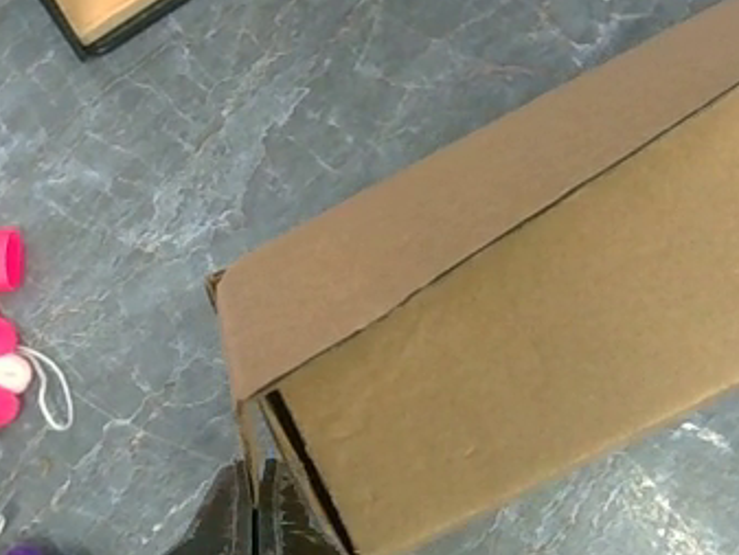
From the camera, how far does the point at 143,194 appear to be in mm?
364

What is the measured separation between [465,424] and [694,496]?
188 mm

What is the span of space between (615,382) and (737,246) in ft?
0.120

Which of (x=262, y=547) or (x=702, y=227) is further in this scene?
(x=702, y=227)

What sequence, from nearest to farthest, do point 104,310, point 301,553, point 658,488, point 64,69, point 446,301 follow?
point 301,553 < point 446,301 < point 658,488 < point 104,310 < point 64,69

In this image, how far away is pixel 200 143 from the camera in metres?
0.368

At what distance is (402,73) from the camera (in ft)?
1.220

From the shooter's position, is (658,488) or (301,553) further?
(658,488)

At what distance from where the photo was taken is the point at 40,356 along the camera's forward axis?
343 millimetres

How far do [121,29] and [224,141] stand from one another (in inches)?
2.74

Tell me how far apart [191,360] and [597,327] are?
20.6 cm

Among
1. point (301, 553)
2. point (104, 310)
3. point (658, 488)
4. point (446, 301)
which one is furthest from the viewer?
point (104, 310)

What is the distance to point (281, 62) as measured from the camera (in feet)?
1.236

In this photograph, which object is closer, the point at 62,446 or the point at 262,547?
the point at 262,547

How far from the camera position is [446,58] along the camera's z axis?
1.222 ft

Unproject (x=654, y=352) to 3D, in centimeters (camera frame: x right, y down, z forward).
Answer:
(5.4, 1.5, 17.1)

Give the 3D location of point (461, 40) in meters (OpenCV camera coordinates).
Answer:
(0.037, -0.097, 0.374)

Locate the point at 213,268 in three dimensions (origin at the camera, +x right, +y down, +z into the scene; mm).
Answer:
(-65, -3, 353)

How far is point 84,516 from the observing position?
0.326 m

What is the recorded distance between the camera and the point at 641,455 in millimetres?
323

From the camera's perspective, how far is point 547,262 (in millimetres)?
175

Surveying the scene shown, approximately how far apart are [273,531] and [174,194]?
10.85 inches

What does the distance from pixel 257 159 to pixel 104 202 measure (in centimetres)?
6.8
